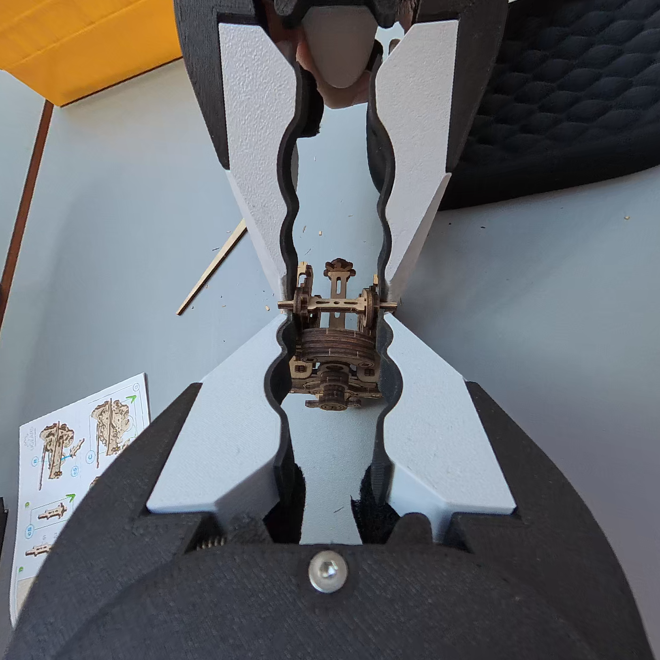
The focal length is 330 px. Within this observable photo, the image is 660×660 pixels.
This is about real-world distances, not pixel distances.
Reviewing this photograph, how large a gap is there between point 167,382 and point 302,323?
0.507 ft

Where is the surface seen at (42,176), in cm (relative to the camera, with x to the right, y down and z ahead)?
(-32.5, -17.0, 38.8)

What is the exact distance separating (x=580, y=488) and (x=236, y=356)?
0.544 feet

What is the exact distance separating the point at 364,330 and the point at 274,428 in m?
0.078

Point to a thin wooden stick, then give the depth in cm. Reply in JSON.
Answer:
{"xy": [212, 269], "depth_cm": 25.7}

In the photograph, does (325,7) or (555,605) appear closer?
(555,605)

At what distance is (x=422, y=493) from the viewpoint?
63mm

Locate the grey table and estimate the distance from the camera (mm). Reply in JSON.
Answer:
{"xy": [559, 376], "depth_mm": 161}

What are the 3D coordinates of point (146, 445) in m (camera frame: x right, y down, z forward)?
(-0.042, 0.027, 0.075)

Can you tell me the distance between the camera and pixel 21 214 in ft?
1.253

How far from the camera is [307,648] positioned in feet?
0.134

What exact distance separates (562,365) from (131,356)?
0.974ft

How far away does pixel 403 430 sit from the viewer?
77mm

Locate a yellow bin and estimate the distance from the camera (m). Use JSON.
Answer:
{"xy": [54, 18], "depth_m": 0.316}

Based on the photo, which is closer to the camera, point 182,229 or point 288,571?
point 288,571

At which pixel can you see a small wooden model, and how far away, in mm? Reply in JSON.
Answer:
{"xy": [334, 347], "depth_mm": 130}

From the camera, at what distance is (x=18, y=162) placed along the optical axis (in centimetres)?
41.5

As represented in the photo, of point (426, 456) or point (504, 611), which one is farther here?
point (426, 456)

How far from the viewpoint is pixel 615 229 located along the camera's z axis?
0.170m

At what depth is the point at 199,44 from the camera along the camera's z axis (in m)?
0.109

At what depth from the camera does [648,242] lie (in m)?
0.163
